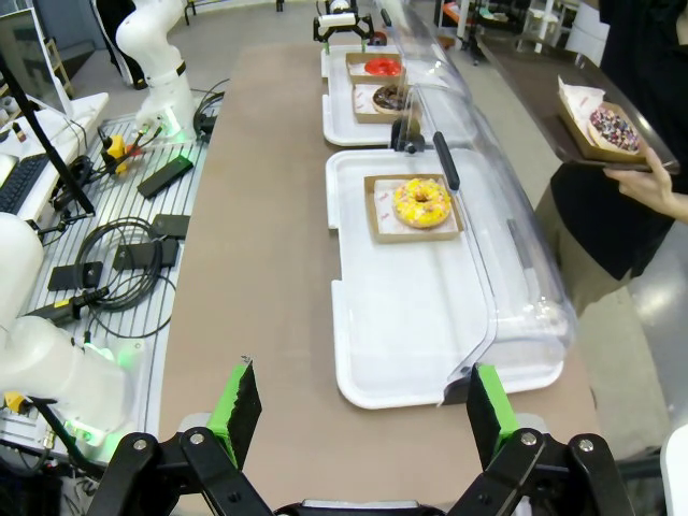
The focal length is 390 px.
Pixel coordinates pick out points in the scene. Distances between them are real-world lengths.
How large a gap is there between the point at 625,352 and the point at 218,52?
11.460 ft

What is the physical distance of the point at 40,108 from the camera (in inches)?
41.66

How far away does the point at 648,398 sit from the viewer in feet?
4.23

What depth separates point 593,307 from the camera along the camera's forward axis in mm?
1553

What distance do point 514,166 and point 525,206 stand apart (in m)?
1.87

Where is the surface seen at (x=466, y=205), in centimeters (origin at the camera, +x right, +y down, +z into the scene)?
(12.8, -6.4, 39.5)

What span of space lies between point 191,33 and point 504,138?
9.994 feet

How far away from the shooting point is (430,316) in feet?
1.73

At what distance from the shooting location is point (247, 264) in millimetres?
587

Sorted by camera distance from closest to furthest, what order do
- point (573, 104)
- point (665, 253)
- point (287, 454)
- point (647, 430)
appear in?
point (287, 454) < point (573, 104) < point (647, 430) < point (665, 253)

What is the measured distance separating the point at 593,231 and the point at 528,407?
41.3cm

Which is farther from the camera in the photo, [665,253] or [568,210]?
[665,253]

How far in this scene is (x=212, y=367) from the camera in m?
0.49

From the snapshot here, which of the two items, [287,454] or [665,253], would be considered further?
[665,253]

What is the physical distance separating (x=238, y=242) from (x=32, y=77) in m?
0.84

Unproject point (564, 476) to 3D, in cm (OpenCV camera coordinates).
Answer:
(5.8, 5.6, 8.1)

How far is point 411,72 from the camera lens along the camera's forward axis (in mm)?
595

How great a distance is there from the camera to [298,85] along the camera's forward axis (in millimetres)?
885

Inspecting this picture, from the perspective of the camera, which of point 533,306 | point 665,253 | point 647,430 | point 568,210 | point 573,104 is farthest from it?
point 665,253

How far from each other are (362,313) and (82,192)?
65.4 centimetres

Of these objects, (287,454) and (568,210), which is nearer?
(287,454)

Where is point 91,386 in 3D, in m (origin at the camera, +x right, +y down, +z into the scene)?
(-0.391, 0.185, 0.495)

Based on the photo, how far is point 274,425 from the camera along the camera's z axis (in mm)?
451
